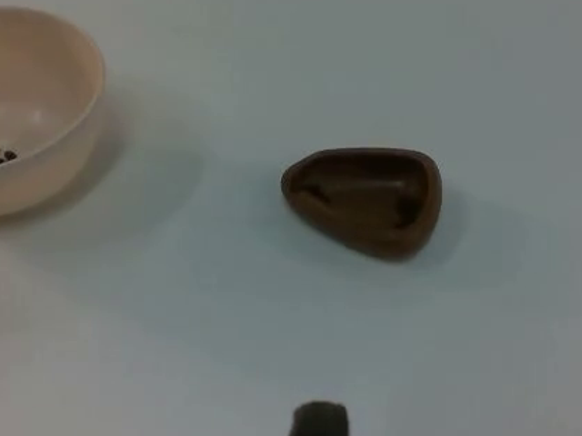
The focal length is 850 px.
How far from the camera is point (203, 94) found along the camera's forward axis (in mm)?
588

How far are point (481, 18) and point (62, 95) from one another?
12.22 inches

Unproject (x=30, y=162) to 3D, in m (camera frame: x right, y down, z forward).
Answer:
(-0.138, -0.029, 0.455)

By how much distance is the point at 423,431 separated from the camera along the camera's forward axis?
1.370 ft

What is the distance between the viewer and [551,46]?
0.618 m

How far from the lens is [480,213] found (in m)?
0.512

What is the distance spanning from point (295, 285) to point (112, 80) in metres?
0.222

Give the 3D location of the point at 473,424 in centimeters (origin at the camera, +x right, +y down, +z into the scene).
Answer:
(9.0, 10.2, 41.9)

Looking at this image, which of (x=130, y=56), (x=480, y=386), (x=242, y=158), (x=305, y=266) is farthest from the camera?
(x=130, y=56)

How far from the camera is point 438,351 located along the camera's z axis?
1.469 feet

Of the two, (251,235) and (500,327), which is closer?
(500,327)

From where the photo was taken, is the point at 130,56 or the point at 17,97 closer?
the point at 17,97

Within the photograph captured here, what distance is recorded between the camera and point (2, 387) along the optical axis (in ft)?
1.437

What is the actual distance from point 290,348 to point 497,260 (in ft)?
0.433

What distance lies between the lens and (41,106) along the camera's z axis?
1.861ft

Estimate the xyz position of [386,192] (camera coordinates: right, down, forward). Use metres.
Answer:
(0.057, -0.016, 0.510)

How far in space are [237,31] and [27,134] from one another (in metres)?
0.173

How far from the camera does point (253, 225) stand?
508 mm

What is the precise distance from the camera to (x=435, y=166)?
1.649 ft

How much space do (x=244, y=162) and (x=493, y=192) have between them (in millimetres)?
156

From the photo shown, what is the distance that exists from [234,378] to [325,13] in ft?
1.056

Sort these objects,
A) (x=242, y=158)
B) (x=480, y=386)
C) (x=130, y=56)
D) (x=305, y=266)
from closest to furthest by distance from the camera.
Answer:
(x=480, y=386), (x=305, y=266), (x=242, y=158), (x=130, y=56)

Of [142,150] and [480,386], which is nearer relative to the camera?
[480,386]
